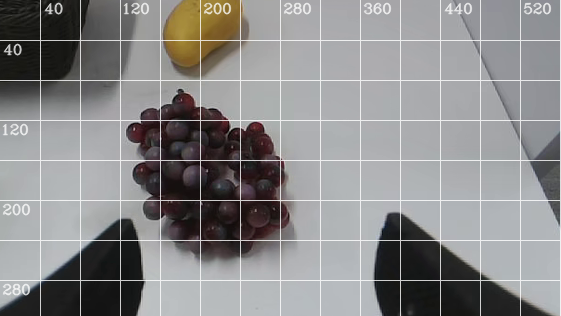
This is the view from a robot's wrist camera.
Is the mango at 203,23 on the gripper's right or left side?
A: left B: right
A
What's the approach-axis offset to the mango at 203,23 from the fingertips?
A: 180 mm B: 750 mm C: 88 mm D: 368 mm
D
